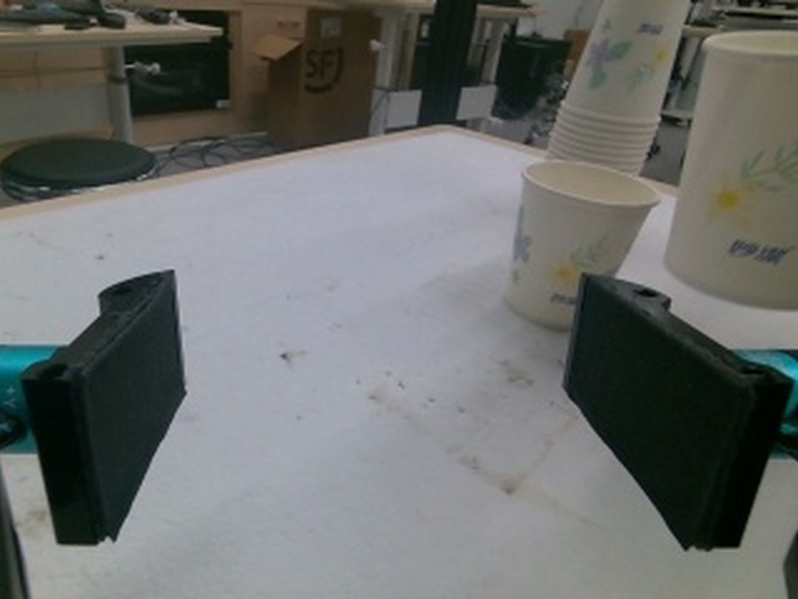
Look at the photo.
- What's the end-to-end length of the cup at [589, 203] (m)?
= 0.100
